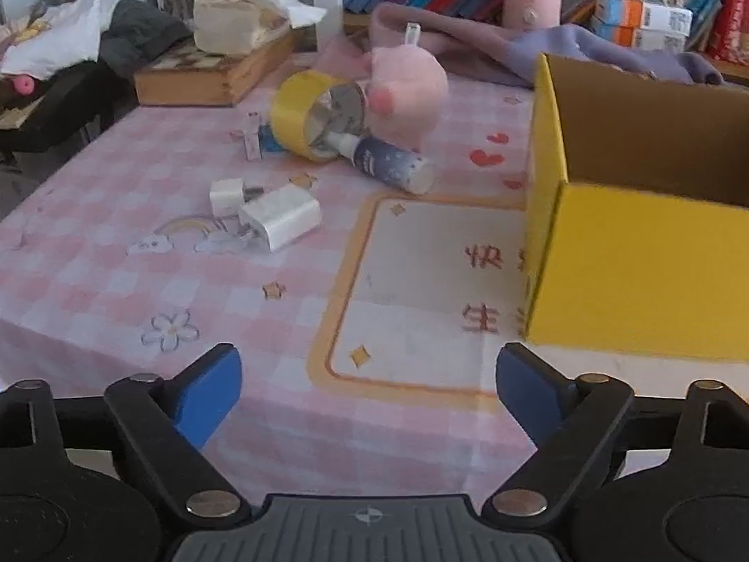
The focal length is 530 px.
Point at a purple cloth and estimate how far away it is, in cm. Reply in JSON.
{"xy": [478, 51], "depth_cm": 64.7}
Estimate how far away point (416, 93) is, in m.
0.428
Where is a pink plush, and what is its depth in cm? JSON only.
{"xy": [408, 89], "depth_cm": 42.7}
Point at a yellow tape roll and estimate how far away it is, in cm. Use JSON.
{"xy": [303, 117], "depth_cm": 44.3}
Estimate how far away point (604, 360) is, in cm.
29.4
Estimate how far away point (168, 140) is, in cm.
55.4
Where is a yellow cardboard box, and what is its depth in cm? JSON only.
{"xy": [691, 224], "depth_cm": 22.7}
